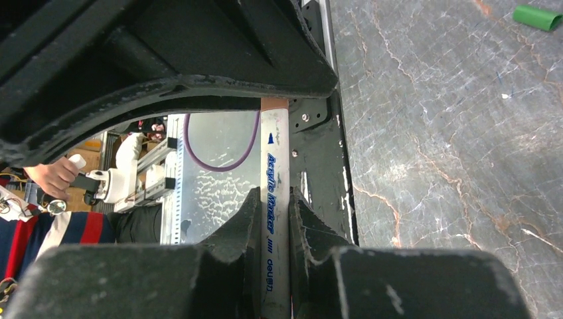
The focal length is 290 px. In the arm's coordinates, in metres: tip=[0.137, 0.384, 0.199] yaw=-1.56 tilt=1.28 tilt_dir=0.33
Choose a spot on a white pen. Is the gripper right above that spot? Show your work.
White pen: at (274, 166)
Going straight down, the gripper lands at: (420, 212)
Offset right in the image ≈ 0.022 m (measured in the arm's xy plane; from this camera angle, the point appears left of the landing spot)
Offset up in the image ≈ 0.006 m
Image right, in the arm's axes = (cos(yaw), sin(yaw)) = (cos(-1.56), sin(-1.56)) = (0.011, -1.000)
Image up, in the arm's axes = (-sin(yaw), cos(yaw)) = (1.000, 0.011)
Move = offset right · image right + offset up · image up = 0.022 · (0.011, -1.000) + 0.006 · (1.000, 0.011) = (0.006, -0.022) m
Target = tip + move = (0.137, 0.384) + (0.006, -0.022) = (0.143, 0.362) m
Length of the move = √(0.006² + (-0.022)²) = 0.023 m
Lined up (within 0.02 m)? 0.023 ≥ 0.02, so no
